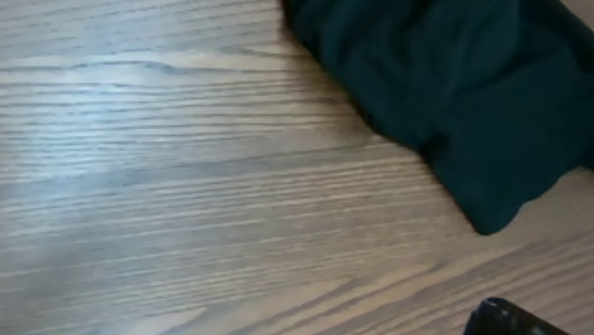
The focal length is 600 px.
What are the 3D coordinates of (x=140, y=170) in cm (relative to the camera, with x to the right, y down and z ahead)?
(-9.7, 0.2, 36.2)

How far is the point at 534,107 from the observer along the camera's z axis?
1.650ft

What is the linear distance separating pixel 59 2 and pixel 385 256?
27.9 centimetres

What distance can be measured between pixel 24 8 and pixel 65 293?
172mm

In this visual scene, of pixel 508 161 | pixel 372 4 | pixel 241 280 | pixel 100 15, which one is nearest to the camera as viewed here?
pixel 100 15

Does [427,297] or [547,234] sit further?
[547,234]

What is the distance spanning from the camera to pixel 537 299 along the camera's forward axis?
0.506m

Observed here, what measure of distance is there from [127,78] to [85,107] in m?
0.032

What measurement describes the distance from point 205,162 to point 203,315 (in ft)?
0.314

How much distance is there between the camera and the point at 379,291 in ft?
1.447

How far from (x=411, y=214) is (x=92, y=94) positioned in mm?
241

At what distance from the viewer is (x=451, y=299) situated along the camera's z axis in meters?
0.469

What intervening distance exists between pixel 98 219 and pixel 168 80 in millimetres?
97

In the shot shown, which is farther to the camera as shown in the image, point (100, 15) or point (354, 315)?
point (354, 315)

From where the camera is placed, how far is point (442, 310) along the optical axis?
18.30 inches

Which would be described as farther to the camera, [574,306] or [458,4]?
[574,306]

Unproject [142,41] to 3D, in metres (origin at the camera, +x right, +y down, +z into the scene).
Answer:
(-0.097, -0.079, 0.363)

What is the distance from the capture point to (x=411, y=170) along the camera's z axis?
45.5 centimetres

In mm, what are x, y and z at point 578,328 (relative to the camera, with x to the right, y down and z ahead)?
(214, 123, 523)

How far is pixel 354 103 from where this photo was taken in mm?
434

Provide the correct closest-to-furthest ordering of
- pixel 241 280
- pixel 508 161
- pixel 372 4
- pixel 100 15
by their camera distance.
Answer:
1. pixel 100 15
2. pixel 241 280
3. pixel 372 4
4. pixel 508 161

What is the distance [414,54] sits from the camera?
0.441m

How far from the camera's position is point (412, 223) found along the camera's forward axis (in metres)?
0.455
